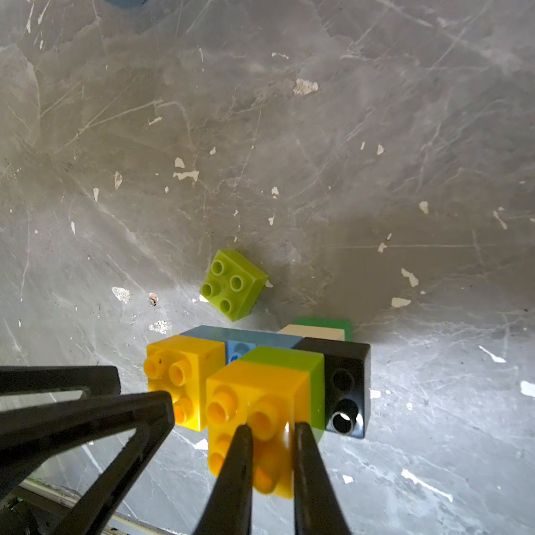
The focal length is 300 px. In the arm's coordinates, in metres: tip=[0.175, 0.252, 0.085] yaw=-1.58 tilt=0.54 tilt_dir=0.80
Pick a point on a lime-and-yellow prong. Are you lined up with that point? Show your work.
Lime-and-yellow prong: at (260, 408)
Going straight down, the gripper lands at: (271, 439)
Error right in the image ≈ 0.001 m
Error up in the image ≈ 0.016 m
Image right, in the arm's axes = (cos(yaw), sin(yaw)) = (cos(-1.58), sin(-1.58)) = (-0.009, -1.000)
Image up, in the arm's axes = (-sin(yaw), cos(yaw)) = (1.000, -0.009)
Move = error right × image right + error up × image up = 0.001 × (-0.009, -1.000) + 0.016 × (1.000, -0.009) = (0.016, -0.001) m
Target = tip + move = (0.175, 0.252) + (0.016, -0.001) = (0.191, 0.251) m
Length of the move = √(0.016² + (-0.001)²) = 0.016 m
Lined up (within 0.02 m)? 0.016 < 0.02, so yes
